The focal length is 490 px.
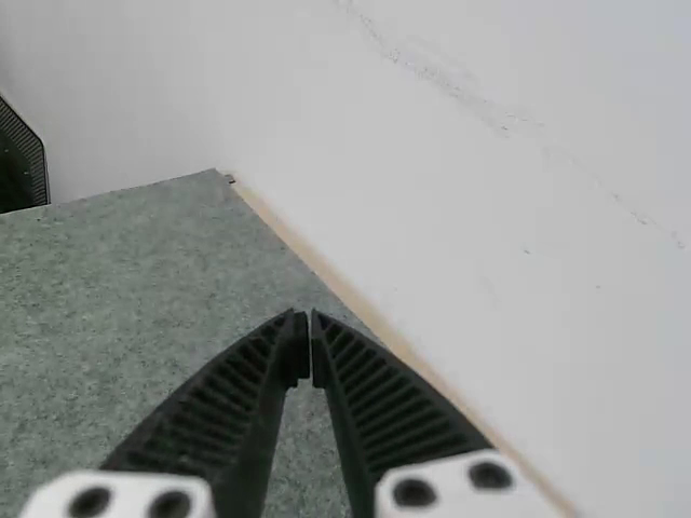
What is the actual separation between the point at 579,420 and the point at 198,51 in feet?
1.66

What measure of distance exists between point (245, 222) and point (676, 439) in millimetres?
399

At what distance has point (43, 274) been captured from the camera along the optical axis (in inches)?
15.53

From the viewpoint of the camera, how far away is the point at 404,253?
1.423 ft

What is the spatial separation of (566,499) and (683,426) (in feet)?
0.41

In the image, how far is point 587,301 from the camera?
1.110 ft

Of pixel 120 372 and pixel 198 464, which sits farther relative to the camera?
pixel 120 372

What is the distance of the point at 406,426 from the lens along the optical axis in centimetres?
9.0

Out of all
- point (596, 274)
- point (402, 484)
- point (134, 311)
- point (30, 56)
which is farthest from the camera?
point (30, 56)

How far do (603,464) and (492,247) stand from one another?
185 mm

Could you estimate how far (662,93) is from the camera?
0.887ft

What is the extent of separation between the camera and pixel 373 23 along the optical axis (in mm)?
377

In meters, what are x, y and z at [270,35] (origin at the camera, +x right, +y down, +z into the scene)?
(-0.063, -0.200, 0.451)

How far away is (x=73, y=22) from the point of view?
69.3cm

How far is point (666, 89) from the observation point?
26.8 cm

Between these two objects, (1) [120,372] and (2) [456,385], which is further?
(2) [456,385]

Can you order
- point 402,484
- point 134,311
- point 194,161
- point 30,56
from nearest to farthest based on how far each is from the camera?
point 402,484 < point 134,311 < point 194,161 < point 30,56

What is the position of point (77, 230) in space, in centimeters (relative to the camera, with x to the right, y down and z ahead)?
(-23.1, -2.0, 43.4)

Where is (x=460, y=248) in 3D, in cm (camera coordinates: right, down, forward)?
(9.7, -0.3, 39.3)

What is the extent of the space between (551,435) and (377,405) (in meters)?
0.36

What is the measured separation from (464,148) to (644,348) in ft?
0.59

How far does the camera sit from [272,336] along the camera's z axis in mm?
120

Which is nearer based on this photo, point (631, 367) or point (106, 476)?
point (106, 476)
